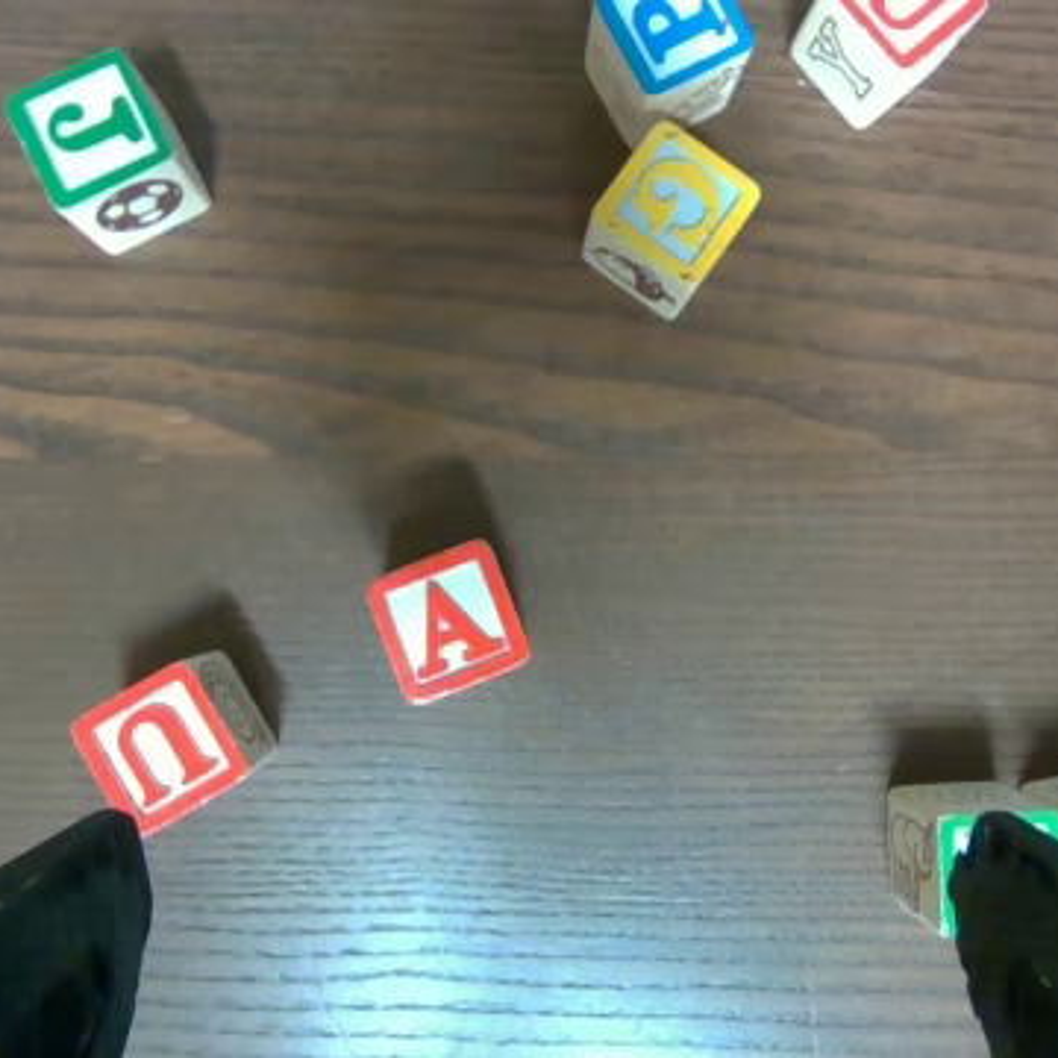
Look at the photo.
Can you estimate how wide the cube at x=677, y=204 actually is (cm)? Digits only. 2.9
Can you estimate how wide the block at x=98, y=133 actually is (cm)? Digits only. 3.1
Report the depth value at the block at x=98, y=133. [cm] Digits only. 21.6
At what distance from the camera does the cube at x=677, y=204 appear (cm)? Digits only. 22.2
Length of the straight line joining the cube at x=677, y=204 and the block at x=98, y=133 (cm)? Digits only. 13.4
